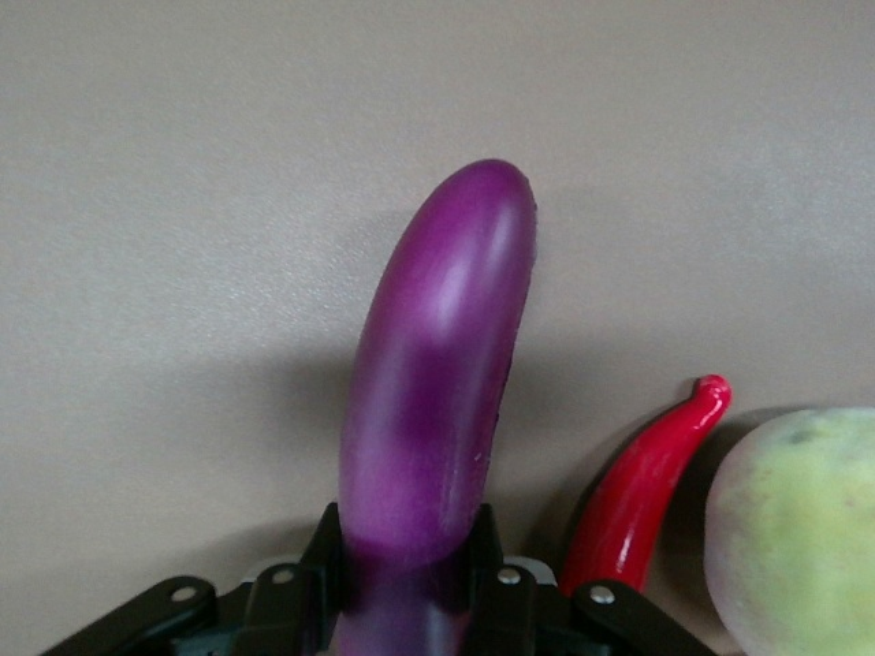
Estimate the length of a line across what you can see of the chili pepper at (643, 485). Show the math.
True size: about 2.0 cm
Edges: (608, 469), (670, 498)
Apparent size = sqrt((670 - 608)^2 + (498 - 469)^2) = 68 px
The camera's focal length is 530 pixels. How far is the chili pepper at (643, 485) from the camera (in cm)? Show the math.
Depth = focal length * true size / apparent size = 530 * 2.0 / 68 = 15.6 cm
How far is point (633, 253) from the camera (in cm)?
17.4
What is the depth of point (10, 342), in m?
0.15
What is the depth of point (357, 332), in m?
0.16
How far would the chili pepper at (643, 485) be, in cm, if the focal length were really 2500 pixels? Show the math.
Depth = focal length * true size / apparent size = 2500 * 2.0 / 68 = 73.5 cm
